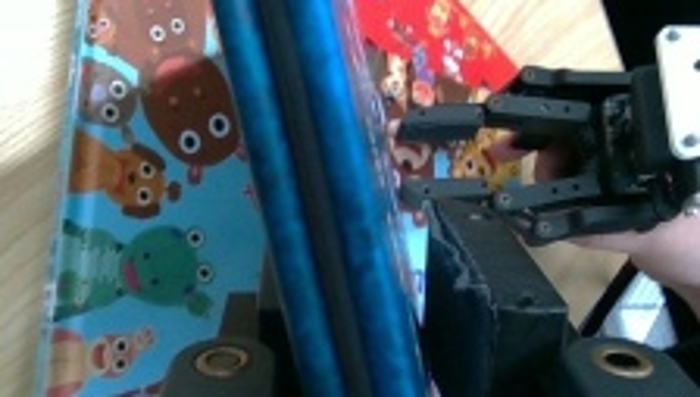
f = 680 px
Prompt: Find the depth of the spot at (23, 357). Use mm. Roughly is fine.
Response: 235 millimetres.

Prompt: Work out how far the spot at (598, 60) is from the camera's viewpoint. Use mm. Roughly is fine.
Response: 534 millimetres.

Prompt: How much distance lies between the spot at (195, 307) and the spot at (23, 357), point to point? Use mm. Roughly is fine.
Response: 65 millimetres.

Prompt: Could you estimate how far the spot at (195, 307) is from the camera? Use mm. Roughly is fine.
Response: 261 millimetres.

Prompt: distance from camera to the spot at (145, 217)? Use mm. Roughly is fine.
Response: 251 millimetres.

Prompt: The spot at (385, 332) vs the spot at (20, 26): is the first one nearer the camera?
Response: Yes.

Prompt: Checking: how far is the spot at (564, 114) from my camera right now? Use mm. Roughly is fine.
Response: 334 millimetres.

